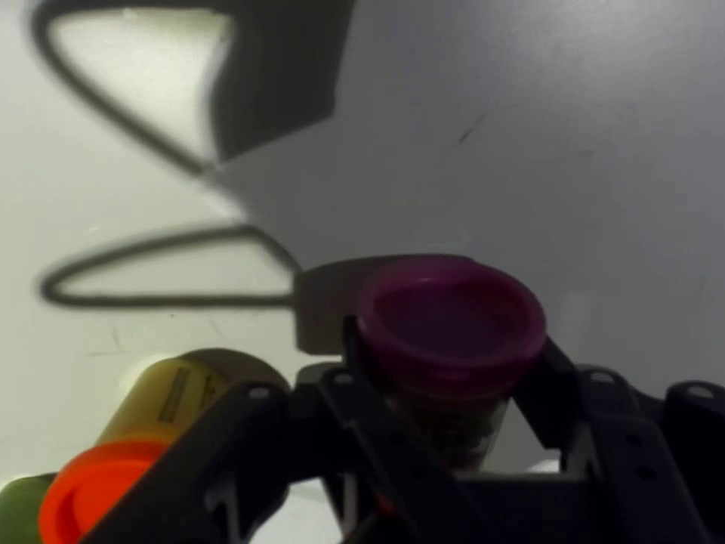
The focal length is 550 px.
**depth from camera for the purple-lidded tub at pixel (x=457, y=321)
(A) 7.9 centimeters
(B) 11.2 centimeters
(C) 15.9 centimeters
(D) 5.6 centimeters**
(C) 15.9 centimeters

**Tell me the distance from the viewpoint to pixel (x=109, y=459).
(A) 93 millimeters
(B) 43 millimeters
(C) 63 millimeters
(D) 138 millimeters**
(D) 138 millimeters

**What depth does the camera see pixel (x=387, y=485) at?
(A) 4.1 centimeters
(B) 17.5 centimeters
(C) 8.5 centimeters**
(C) 8.5 centimeters

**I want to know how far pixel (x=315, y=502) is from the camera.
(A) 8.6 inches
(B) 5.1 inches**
(A) 8.6 inches

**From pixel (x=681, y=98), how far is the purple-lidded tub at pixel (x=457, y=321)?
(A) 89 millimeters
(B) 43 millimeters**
(A) 89 millimeters

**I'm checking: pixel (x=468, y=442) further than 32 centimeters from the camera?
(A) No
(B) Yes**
(A) No

